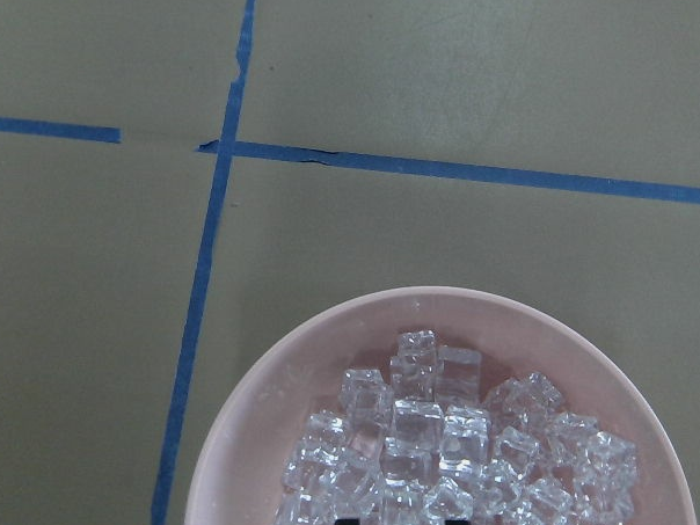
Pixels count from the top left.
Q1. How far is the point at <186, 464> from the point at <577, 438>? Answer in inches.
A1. 8.6 inches

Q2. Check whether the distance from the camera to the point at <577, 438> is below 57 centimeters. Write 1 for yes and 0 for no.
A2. 1

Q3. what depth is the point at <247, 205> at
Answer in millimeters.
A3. 343 millimeters

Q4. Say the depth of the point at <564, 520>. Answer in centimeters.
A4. 24.9 centimeters

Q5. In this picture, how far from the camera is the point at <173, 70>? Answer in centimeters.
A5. 36.3 centimeters

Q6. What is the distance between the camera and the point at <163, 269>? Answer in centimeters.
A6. 34.0 centimeters

